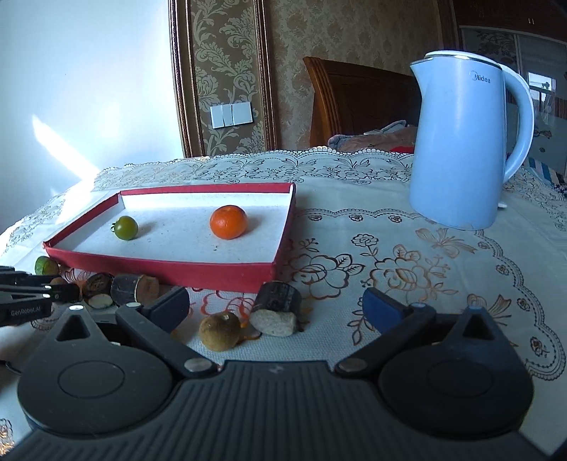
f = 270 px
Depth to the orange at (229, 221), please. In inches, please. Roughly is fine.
12 inches.
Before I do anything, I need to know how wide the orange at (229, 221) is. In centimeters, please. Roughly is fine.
4 centimeters.
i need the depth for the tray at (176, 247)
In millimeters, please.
303 millimeters.
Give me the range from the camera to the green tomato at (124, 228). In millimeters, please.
313 millimeters.
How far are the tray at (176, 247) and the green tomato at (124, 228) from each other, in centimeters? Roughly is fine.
9 centimeters.
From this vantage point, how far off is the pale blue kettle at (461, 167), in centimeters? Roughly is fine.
27 centimeters.
